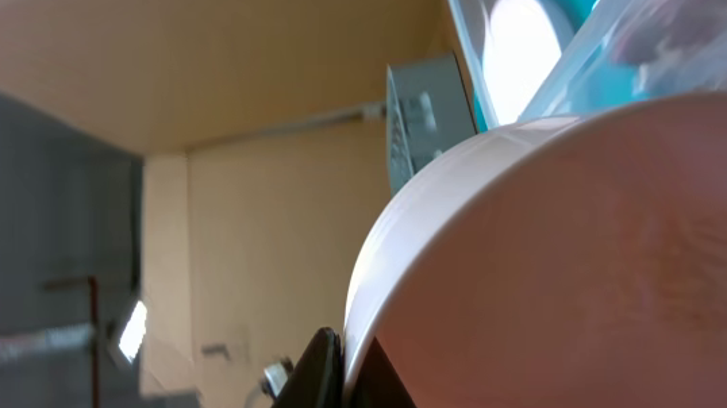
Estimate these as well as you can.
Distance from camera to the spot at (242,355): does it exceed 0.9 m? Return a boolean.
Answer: True
